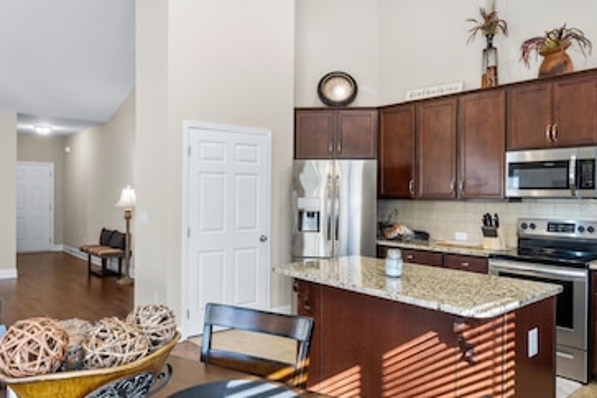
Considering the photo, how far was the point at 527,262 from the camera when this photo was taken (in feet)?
12.0

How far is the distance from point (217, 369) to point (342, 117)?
389cm

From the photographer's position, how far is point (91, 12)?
5.45 meters

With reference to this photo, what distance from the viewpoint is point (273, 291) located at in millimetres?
5040

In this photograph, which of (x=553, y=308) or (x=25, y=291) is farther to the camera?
(x=25, y=291)

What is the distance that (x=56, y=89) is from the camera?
23.3 feet

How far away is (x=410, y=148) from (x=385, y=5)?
1.74 meters

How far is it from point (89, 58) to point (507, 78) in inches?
204

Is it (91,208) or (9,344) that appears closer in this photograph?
(9,344)

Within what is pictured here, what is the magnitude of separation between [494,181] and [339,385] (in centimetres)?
241

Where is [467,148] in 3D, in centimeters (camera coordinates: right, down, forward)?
(154, -46, 435)

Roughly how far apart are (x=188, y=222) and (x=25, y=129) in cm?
738

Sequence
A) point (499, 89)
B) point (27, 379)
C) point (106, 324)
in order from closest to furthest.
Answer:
point (27, 379) → point (106, 324) → point (499, 89)

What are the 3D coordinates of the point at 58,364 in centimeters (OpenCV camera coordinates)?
(-40, 28, 81)

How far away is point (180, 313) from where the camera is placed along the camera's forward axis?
4.30 meters

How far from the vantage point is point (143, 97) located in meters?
4.64

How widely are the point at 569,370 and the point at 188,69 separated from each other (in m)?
3.88

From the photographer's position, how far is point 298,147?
5226 millimetres

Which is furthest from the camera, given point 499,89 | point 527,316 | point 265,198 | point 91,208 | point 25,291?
point 91,208

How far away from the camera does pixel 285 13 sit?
5032 millimetres

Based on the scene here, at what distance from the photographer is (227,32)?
15.1ft

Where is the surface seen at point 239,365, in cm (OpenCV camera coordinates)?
(-22, 62, 181)

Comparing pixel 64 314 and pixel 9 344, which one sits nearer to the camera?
pixel 9 344
